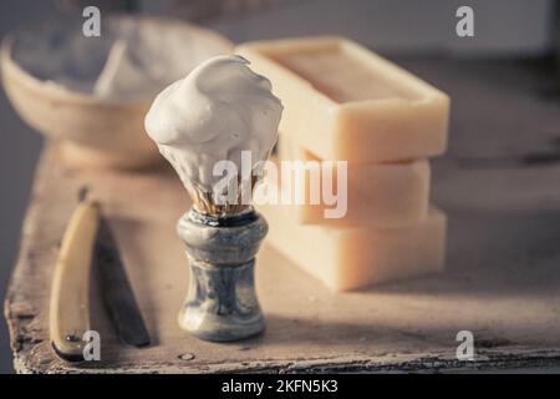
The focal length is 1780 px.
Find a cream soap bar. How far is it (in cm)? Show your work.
Position in the image: (350, 100)
Opposite edges: (235, 50), (444, 140)
Apparent span = sqrt((444 - 235)^2 + (140 - 50)^2) = 228 px
Physical span ≈ 10.3 cm
Distance from the camera = focal length * physical span / apparent span = 1780 * 10.3 / 228 = 80.4 cm
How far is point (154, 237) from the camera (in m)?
0.858
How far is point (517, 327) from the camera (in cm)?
76.8
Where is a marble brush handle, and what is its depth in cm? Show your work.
Position in the image: (222, 276)
Opposite edges: (222, 218), (222, 341)
Apparent span = 341 - 218 = 123 px
Physical span ≈ 5.1 cm
Distance from the camera = focal length * physical span / apparent span = 1780 * 5.1 / 123 = 73.8 cm
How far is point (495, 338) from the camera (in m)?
0.758
